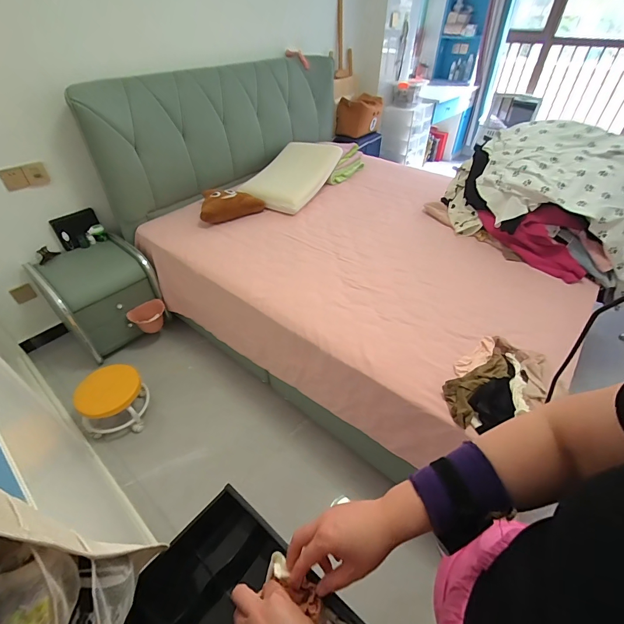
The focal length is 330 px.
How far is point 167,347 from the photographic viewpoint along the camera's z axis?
74.09 inches

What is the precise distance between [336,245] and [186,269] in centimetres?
73.4

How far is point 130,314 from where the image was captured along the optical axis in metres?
1.771

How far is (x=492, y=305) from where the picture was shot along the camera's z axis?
52.81 inches

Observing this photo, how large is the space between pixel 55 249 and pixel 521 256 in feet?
7.504

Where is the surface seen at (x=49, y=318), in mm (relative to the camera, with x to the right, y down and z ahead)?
(-1459, 37, 1858)

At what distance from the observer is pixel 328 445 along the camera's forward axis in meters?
1.471

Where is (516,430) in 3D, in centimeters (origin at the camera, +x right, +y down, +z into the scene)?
(23.0, 13.3, 37.6)

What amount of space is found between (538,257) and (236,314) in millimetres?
1320

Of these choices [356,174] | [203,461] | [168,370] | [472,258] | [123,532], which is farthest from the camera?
[356,174]

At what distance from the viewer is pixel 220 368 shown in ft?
5.776

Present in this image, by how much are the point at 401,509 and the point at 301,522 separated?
108.2 centimetres

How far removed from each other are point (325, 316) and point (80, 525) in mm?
972

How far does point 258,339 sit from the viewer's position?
1431mm

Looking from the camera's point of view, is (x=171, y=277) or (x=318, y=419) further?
(x=171, y=277)

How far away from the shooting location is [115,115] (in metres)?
1.577

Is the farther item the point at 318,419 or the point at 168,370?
the point at 168,370

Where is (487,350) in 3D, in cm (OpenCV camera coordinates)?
(58.5, 12.9, 111.6)

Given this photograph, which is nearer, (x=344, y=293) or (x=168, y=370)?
(x=344, y=293)

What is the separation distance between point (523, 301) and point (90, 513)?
66.33 inches

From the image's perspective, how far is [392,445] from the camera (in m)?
1.152

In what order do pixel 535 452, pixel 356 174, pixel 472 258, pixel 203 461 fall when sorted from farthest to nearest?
pixel 356 174 > pixel 472 258 > pixel 203 461 > pixel 535 452

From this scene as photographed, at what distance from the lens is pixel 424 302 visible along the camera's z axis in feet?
4.365
